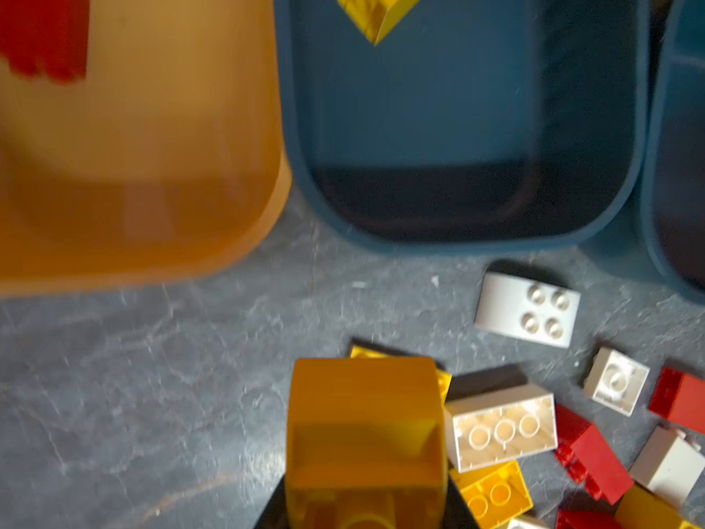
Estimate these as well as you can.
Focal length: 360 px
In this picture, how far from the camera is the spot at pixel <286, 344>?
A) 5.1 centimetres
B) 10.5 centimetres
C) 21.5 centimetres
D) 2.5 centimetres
C
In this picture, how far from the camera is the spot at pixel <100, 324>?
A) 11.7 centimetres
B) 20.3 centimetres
B
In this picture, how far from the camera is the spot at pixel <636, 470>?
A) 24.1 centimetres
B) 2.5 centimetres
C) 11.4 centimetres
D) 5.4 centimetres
A
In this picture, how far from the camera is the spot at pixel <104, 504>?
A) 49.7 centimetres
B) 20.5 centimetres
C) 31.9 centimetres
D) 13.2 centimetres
B
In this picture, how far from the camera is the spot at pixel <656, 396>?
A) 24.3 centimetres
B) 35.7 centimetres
A
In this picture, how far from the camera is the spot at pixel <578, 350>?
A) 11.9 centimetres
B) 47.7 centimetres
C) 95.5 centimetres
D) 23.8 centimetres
D
